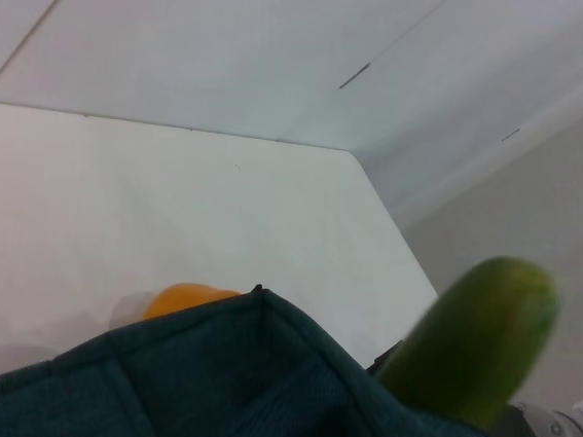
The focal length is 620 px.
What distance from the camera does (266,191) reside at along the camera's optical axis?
27.19 inches

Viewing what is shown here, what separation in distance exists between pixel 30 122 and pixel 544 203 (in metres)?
1.344

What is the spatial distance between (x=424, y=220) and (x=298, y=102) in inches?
41.02

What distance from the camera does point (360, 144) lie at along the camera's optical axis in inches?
36.66

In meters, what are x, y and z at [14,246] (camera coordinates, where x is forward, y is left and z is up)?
(0.404, 0.178, -0.018)

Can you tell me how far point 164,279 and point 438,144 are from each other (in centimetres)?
74.8

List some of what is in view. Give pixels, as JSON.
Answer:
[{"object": "pear", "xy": [183, 300]}]

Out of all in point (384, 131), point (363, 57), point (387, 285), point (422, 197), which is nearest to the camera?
point (363, 57)

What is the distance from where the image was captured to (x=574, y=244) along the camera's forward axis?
1529 mm

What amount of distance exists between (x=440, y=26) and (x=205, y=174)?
0.997 ft

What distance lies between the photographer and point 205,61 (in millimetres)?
534

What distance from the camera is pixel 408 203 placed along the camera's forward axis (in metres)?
1.479

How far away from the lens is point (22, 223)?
418 mm

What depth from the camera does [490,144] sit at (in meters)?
1.298

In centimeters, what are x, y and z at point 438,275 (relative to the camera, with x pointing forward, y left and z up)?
(167.5, -39.1, -15.1)

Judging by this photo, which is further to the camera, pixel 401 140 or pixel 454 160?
pixel 454 160

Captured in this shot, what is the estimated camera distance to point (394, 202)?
4.587 feet

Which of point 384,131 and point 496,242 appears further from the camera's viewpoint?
point 496,242
